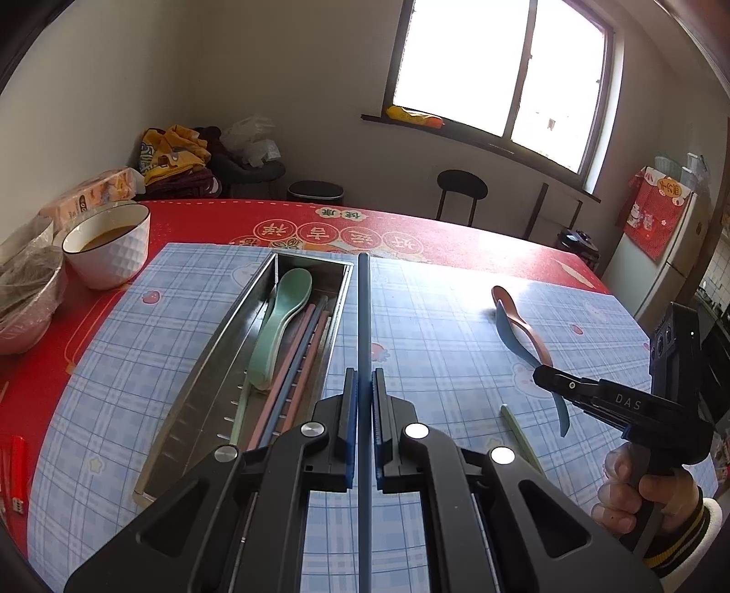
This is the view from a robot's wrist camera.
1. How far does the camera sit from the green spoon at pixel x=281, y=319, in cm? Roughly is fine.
24 cm.
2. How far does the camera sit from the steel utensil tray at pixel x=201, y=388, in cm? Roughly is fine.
17 cm.
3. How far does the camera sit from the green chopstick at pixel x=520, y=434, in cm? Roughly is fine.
20 cm.
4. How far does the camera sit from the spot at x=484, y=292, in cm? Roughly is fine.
39 cm.
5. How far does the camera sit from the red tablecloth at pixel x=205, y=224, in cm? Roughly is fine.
42 cm.
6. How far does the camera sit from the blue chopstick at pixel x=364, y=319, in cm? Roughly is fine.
14 cm.
